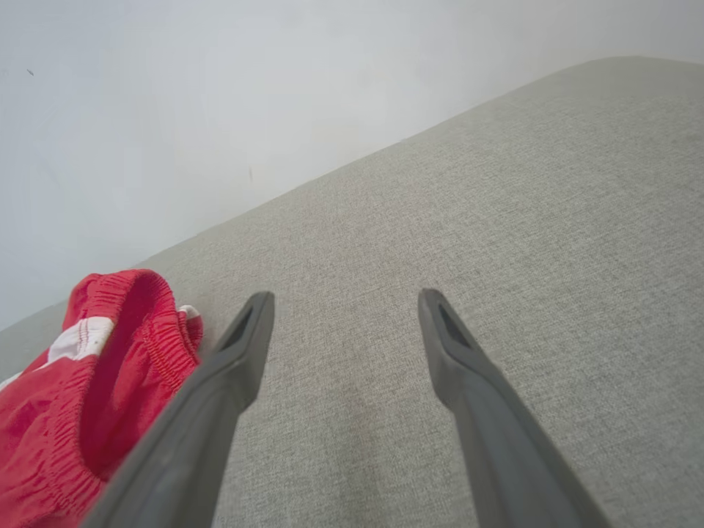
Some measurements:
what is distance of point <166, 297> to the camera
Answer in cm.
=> 22.6
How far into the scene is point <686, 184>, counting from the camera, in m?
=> 0.179
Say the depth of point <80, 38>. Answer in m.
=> 0.477
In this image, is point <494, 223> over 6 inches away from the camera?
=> yes
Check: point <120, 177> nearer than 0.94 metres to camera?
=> yes
